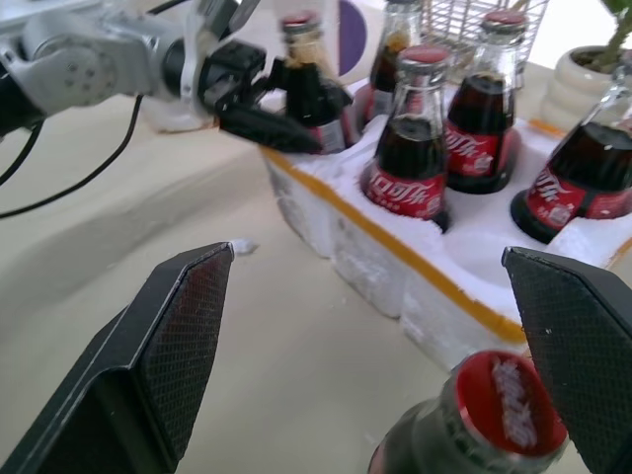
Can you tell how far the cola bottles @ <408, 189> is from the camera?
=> 9.5 inches
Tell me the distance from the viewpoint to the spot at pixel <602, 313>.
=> 2.6 inches
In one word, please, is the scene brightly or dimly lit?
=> Brightly
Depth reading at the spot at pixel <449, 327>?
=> 9.0 inches
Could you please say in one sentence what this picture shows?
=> A gripper camera looks at glass cola bottles on a light-coloured table, most of them standing in a white holder while another robot arm reaches in from the upper left.
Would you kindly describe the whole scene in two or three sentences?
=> Several glass bottles of dark cola with red labels and red caps stand in a white holder with a yellowish edge, on a pale tabletop. Another bottle with a red cap is in the foreground near the black gripper fingers, and a second robot arm with a black gripper is at one of the bottles in the upper left. A wire basket and a plant in a white pot are in the background.
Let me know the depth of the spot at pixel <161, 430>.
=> 2.5 inches
